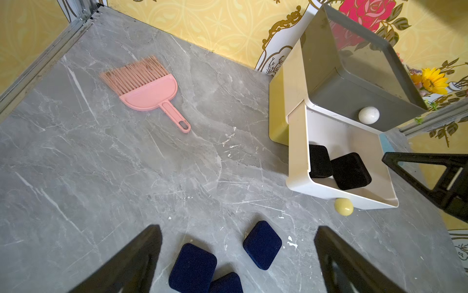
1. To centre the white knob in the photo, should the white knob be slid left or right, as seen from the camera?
Left
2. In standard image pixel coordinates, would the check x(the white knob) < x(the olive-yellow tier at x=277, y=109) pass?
No
